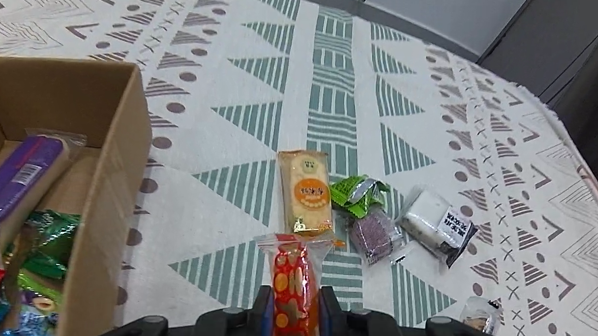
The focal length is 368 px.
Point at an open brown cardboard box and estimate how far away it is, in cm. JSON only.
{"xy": [114, 175], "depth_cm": 18.9}
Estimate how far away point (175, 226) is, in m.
0.275
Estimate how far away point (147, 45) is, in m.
0.368
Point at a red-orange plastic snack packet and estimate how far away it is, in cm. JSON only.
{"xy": [293, 303], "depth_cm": 13.6}
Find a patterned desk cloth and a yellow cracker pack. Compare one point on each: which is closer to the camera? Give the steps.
Patterned desk cloth: at (399, 86), depth ≈ 45.0 cm
Yellow cracker pack: at (305, 194), depth ≈ 30.4 cm
Comparison: 30.4 < 45.0
Answer: yellow cracker pack
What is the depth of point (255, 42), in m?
0.419
